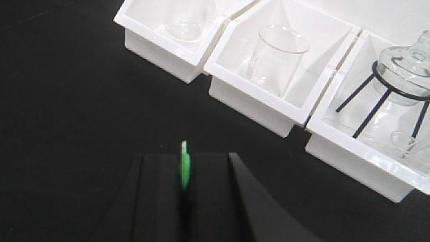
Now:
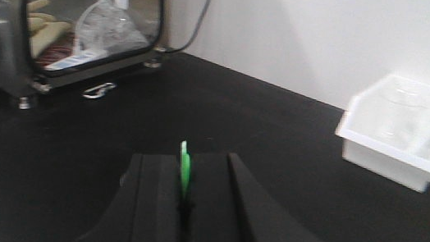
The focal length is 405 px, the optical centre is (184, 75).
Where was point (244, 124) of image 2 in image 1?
[25, 3]
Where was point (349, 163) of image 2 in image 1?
[132, 53]
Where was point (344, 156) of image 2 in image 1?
[126, 45]
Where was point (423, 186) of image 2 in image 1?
[192, 78]
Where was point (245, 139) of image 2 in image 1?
[16, 22]
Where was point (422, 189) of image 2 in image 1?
[191, 82]
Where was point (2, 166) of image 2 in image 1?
out of view
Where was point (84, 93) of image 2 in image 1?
out of view
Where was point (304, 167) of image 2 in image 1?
[75, 56]
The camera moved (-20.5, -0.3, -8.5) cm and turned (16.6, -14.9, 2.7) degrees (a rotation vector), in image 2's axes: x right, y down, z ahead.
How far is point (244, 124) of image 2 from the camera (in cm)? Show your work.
Same point in image 1: (25, 3)
Lens distortion: small
With the camera's turn undone = (25, 3) rotated by (-16.6, 14.9, -2.7) degrees = (139, 127)
Disparity in x = 139 − 244 = -105 px
Pixels from centre = 139 − 184 = -45 px
Depth = (focal length × move right − pixels from centre × move ahead) ÷ disparity = (405 × (-20.5) − (-45) × (-8.5)) ÷ (-105) = (-8302.5 − 382.5) ÷ (-105) = -8685 ÷ (-105) = 82.7 cm
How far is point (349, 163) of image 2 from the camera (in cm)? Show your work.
Same point in image 1: (132, 53)
Lens distortion: small
With the camera's turn undone = (132, 53) rotated by (-16.6, 14.9, -2.7) degrees = (241, 173)
Disparity in x = 241 − 349 = -108 px
Pixels from centre = 241 − 184 = 57 px
Depth = (focal length × move right − pixels from centre × move ahead) ÷ disparity = (405 × (-20.5) − 57 × (-8.5)) ÷ (-108) = (-8302.5 − (-484.5)) ÷ (-108) = -7818 ÷ (-108) = 72.4 cm
